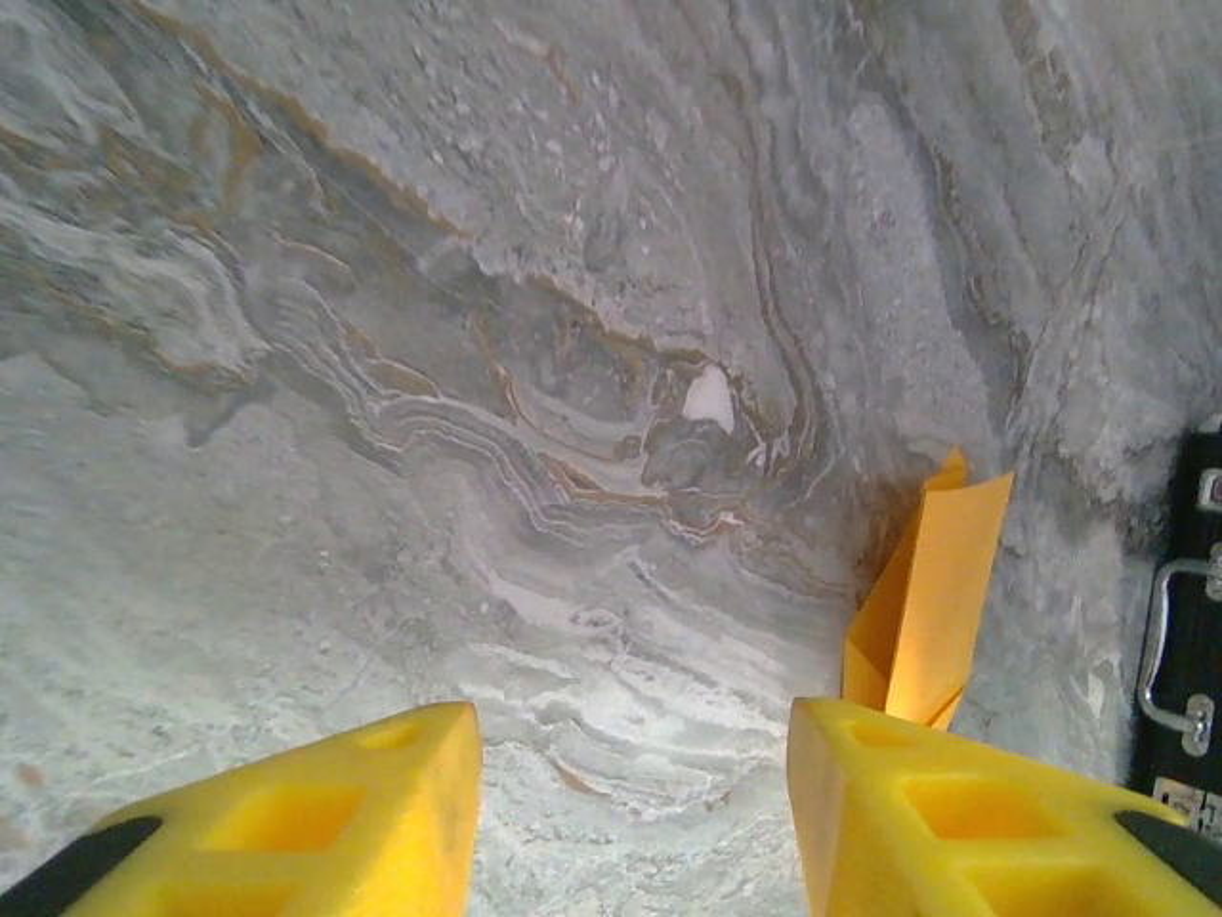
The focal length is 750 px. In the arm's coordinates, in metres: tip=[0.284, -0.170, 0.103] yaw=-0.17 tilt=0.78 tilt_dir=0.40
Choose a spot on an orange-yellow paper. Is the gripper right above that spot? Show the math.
Orange-yellow paper: pixel (909, 644)
Where the gripper would land: (368, 603)
Error right in the picture ≈ 0.199 m
Error up in the picture ≈ -0.046 m
Picture right, in the arm's axes = (cos(yaw), sin(yaw)) = (cos(-0.17), sin(-0.17)) = (0.986, -0.169)
Picture up, in the arm's axes = (-sin(yaw), cos(yaw)) = (0.169, 0.986)
Move = error right * picture right + error up * picture up = 0.199 * (0.986, -0.169) + (-0.046) * (0.169, 0.986) = (0.188, -0.079) m
Goal = tip + move = (0.284, -0.170) + (0.188, -0.079) = (0.472, -0.249) m
Distance to move = sqrt(0.188^2 + (-0.079)^2) = 0.204 m
Lined up (within 0.02 m)? 0.204 >= 0.02, so no
